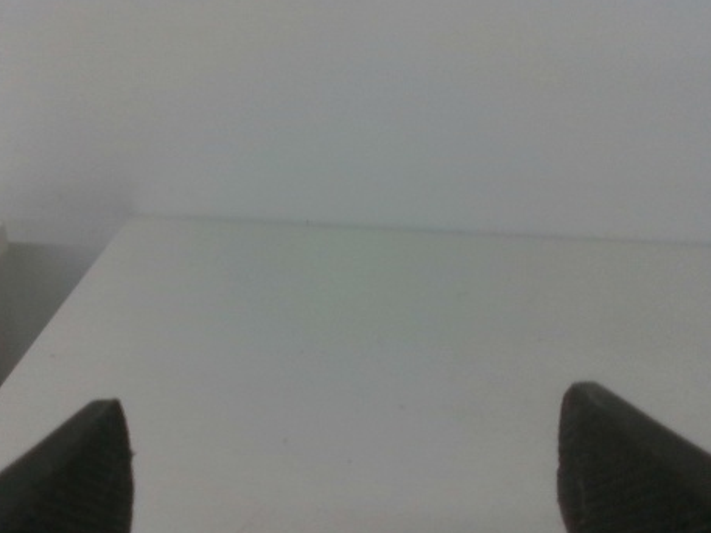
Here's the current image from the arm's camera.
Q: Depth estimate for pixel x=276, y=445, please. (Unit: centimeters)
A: 39.7cm
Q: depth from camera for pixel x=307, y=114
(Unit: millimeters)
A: 624mm
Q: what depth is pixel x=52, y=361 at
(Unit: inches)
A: 18.2in
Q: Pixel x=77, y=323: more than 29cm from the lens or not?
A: yep
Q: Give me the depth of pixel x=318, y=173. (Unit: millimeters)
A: 648mm
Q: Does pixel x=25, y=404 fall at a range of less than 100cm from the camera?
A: yep
